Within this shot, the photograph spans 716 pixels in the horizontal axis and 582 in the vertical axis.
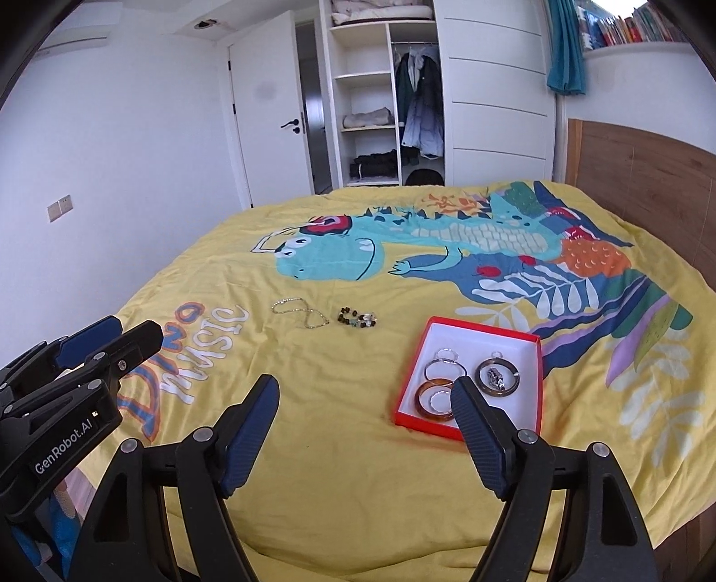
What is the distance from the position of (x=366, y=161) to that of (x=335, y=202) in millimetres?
739

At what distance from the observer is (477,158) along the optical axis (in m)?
1.450

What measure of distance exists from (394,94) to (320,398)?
1.698 m

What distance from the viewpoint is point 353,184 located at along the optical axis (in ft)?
5.755

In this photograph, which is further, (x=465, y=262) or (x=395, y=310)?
(x=465, y=262)

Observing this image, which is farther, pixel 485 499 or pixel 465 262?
pixel 465 262

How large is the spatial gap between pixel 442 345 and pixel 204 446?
44.7 cm

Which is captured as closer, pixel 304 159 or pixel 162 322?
pixel 162 322

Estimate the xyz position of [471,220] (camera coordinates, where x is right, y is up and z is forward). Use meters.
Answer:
(0.399, 0.253, 0.911)

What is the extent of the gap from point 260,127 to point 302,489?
2411 mm

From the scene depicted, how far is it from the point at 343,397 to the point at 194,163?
7.365ft

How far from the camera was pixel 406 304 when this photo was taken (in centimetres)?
57.2

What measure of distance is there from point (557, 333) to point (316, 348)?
463 mm

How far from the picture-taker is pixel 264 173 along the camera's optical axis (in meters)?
2.164

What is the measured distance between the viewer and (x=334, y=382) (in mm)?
431

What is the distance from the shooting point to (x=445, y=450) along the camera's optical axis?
0.986ft

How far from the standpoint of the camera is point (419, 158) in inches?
67.85

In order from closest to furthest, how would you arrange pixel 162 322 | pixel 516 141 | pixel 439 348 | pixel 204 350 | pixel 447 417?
pixel 447 417 < pixel 439 348 < pixel 204 350 < pixel 162 322 < pixel 516 141

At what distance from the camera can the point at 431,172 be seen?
186.4 cm

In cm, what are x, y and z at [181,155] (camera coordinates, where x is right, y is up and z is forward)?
(-135.3, 105.5, 163.9)

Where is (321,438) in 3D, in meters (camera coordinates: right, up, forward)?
(-0.051, -0.202, 0.342)

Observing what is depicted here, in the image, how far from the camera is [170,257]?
5.512 feet

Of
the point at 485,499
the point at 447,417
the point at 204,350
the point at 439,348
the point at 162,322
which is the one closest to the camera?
the point at 485,499
